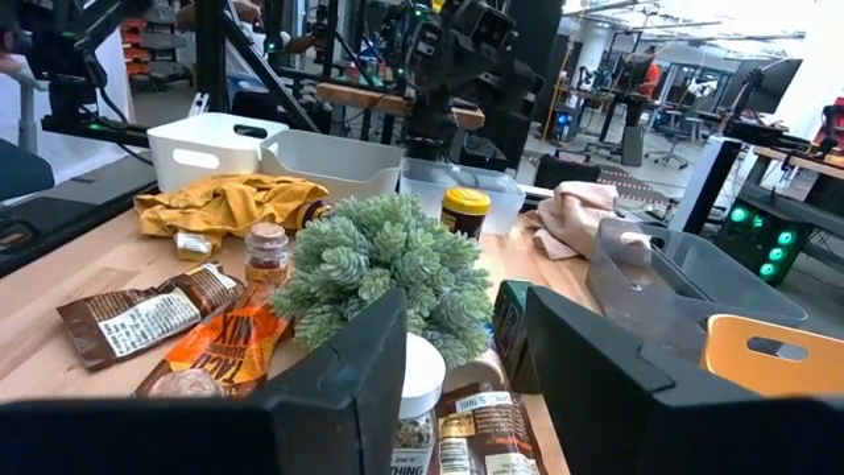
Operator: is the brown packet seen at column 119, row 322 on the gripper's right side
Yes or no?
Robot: No
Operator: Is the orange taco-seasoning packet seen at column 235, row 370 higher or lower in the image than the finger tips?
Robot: Lower
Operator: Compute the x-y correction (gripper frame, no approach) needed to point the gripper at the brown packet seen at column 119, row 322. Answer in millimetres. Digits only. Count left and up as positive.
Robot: [240, -120]
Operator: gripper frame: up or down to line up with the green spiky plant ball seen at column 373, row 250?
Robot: down
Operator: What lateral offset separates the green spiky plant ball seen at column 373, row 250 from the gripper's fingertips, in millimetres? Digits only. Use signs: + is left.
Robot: 38
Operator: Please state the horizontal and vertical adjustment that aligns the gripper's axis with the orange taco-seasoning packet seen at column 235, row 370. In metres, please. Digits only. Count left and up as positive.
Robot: [0.141, -0.139]
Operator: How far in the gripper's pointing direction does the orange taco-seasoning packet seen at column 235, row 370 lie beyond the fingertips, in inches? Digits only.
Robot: 6.2
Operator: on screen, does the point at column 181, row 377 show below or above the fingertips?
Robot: Below
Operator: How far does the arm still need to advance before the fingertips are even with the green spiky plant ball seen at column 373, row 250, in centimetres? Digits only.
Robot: 14.9
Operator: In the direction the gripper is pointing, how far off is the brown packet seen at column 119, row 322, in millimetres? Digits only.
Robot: 188
